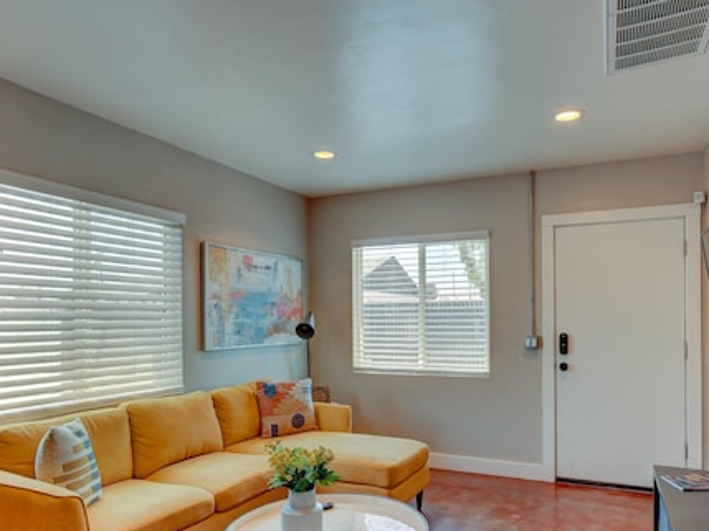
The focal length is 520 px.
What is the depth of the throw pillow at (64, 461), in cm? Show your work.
Endpoints: (81, 419), (81, 500)
Actual size ~ 36.0 cm
Size in the image = 500 - 419 = 81 px
Depth = focal length * actual size / size in the image = 520 * 36.0 / 81 = 231.1 cm
